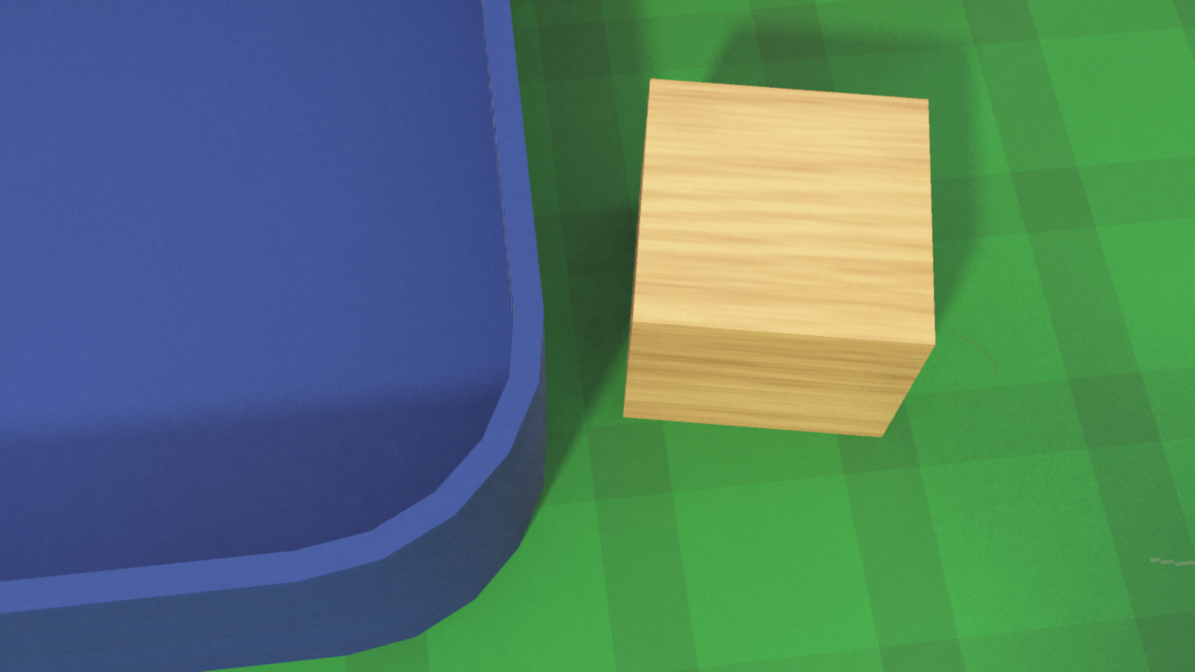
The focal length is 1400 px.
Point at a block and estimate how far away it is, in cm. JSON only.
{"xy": [780, 258], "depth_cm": 22.2}
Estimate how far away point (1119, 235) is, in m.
0.272
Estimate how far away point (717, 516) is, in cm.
24.6
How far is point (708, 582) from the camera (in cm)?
24.1
